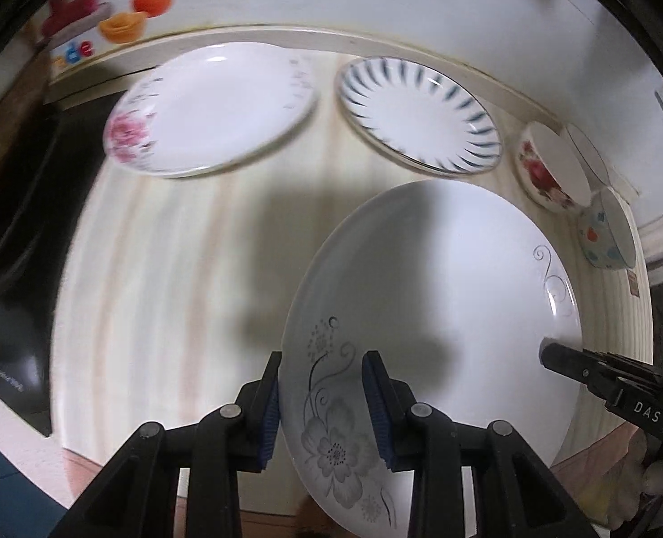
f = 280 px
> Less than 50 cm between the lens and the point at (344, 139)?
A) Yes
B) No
A
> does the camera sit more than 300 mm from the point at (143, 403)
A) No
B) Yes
A
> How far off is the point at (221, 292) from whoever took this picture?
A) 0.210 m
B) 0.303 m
A
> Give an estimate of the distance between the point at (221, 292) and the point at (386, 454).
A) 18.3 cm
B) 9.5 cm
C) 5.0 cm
A
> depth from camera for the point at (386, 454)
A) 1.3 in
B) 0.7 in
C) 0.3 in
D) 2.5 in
D
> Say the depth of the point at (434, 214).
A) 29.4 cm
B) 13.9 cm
B
